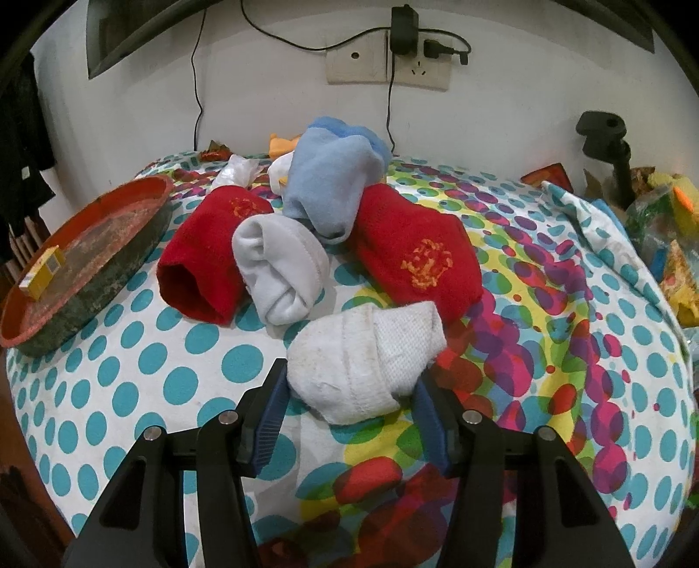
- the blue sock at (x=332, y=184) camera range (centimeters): 14
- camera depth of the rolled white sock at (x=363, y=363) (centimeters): 10
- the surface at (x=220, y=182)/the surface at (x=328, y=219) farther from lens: surface at (x=220, y=182)
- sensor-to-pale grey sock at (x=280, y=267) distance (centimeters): 12
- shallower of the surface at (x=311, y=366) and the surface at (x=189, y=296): surface at (x=311, y=366)
